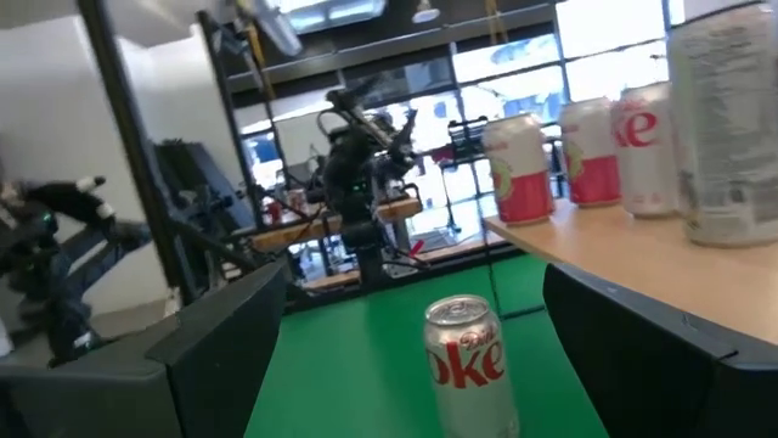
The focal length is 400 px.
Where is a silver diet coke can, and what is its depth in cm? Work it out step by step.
Position in the image: (463, 333)
Opposite edges: (432, 377), (505, 362)
Apparent size = √((505 - 432)² + (377 - 362)²) = 75 px
Actual size ≈ 6.3 cm
Distance = focal length × actual size / apparent size = 400 × 6.3 / 75 = 33.6 cm
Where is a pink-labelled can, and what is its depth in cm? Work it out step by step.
Position in the image: (585, 119)
Opposite edges: (584, 102), (595, 204)
Apparent size = √((595 - 584)² + (204 - 102)²) = 103 px
Actual size ≈ 11.8 cm
Distance = focal length × actual size / apparent size = 400 × 11.8 / 103 = 45.8 cm
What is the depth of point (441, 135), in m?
4.333
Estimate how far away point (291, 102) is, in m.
4.237
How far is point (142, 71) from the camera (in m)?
3.715
